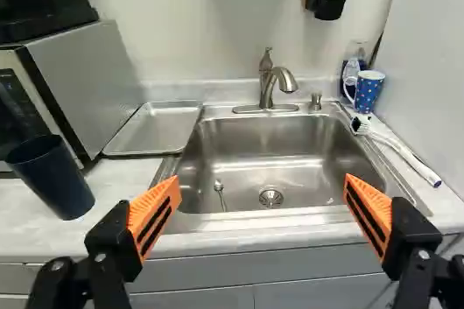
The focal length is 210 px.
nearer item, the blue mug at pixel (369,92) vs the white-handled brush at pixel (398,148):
the white-handled brush
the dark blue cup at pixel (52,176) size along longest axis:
0.182 metres
